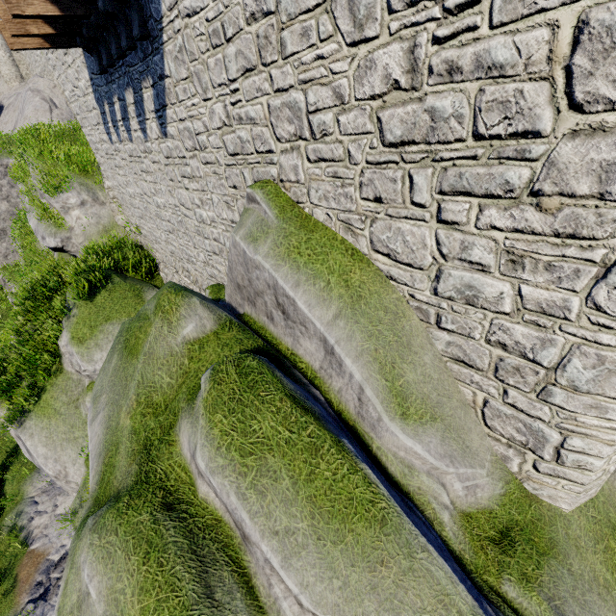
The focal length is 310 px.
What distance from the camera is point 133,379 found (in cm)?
424

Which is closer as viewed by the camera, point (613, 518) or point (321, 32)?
point (321, 32)

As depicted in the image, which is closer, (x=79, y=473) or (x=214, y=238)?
(x=214, y=238)

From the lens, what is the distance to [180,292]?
464 cm

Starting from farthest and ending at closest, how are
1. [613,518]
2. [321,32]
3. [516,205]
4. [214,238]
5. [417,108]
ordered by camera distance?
1. [214,238]
2. [613,518]
3. [321,32]
4. [417,108]
5. [516,205]

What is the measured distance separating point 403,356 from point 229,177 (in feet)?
15.7

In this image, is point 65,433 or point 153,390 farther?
point 65,433

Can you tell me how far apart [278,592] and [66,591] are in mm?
2169

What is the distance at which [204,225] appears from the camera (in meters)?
8.33

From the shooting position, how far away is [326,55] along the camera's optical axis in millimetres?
3350

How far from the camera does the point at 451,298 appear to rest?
3.61 meters

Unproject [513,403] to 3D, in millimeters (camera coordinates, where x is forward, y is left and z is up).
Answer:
(3648, -2434, -1134)

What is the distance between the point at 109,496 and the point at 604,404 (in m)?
5.49

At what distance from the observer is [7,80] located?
3641 centimetres

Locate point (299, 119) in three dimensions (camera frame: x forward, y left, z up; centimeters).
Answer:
(406, 11, 248)

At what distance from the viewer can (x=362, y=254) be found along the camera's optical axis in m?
4.34

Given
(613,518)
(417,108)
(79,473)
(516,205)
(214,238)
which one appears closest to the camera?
(516,205)

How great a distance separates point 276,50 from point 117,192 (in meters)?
13.9

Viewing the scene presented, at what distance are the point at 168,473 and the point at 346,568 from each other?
204 cm

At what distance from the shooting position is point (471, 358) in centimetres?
380

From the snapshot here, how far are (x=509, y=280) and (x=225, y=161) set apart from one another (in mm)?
5281

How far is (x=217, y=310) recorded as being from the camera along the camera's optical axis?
16.1 ft

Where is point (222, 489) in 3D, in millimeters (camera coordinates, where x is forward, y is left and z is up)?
(2881, 797, -1697)
